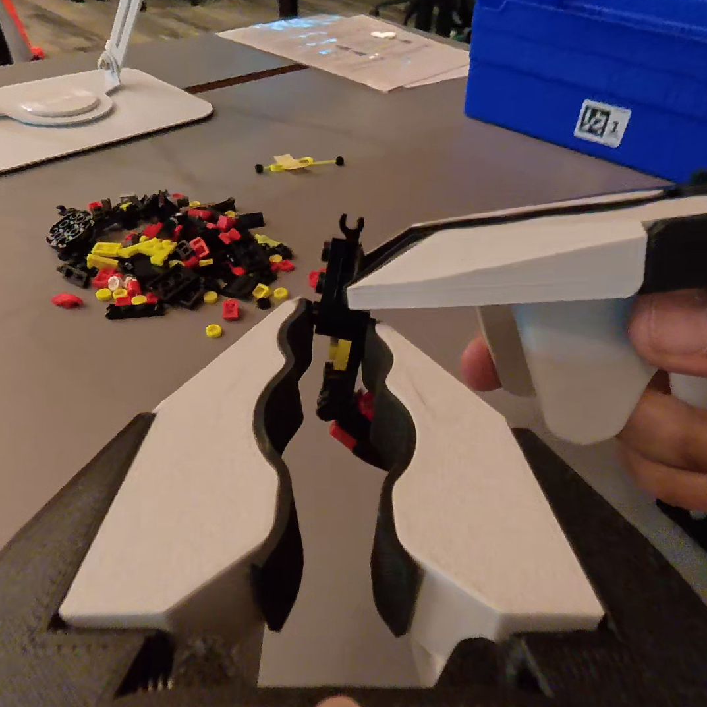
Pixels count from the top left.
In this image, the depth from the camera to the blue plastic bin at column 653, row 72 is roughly 0.423 m.
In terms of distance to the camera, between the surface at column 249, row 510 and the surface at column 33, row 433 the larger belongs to the surface at column 33, row 433.
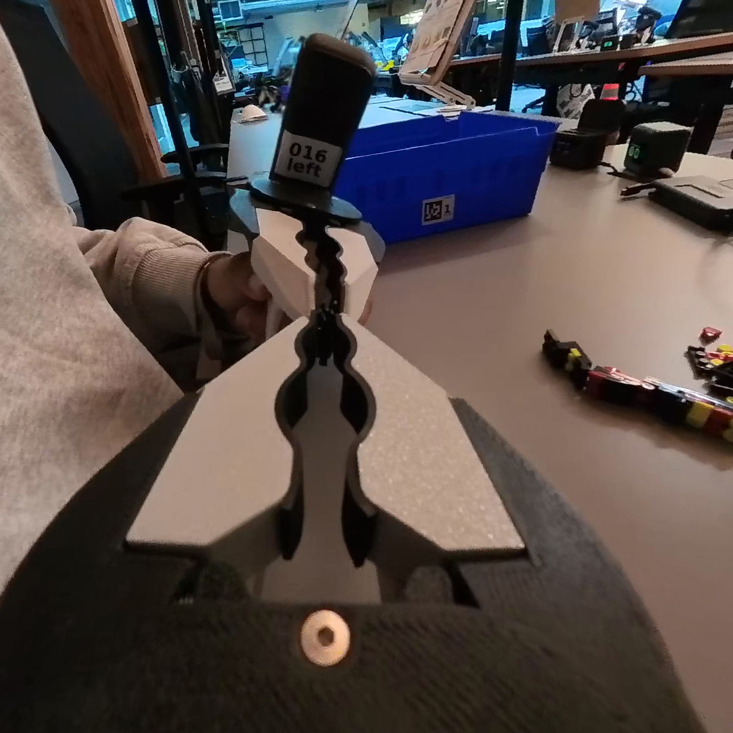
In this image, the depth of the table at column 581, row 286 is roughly 0.382 m.
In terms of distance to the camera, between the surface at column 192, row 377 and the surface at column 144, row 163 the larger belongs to the surface at column 144, row 163.
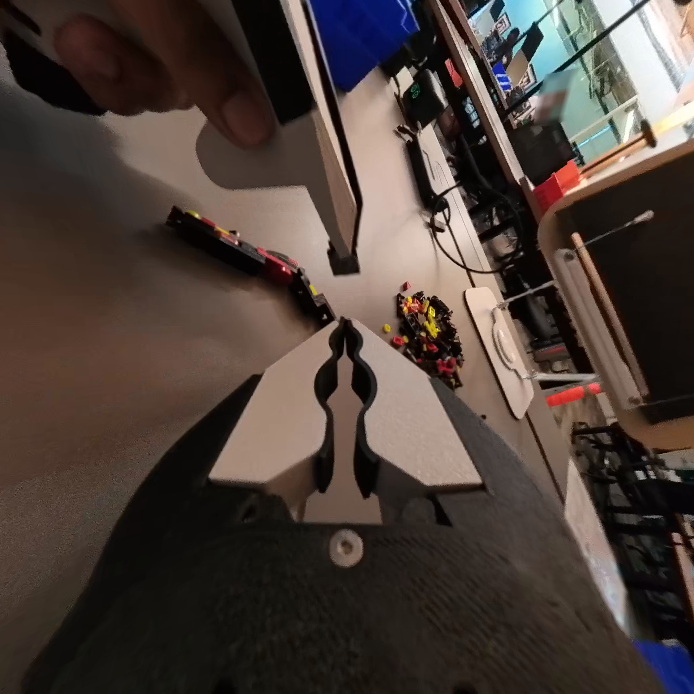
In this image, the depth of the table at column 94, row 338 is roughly 0.126 m.
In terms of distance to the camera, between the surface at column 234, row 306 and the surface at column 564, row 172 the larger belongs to the surface at column 564, row 172.
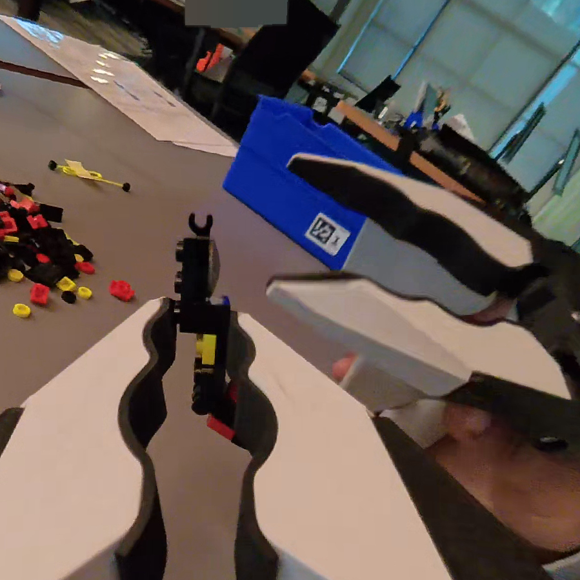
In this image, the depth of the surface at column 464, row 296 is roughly 0.229 m.
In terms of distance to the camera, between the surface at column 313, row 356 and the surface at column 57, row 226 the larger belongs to the surface at column 313, row 356.
